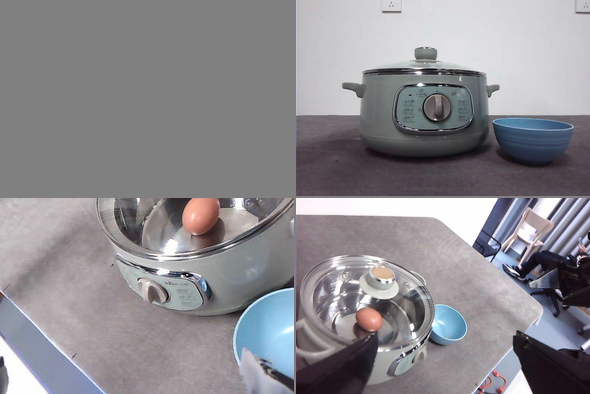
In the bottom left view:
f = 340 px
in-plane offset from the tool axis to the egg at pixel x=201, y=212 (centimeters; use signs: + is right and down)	8.9, -2.0
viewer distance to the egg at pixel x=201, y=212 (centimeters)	41.9
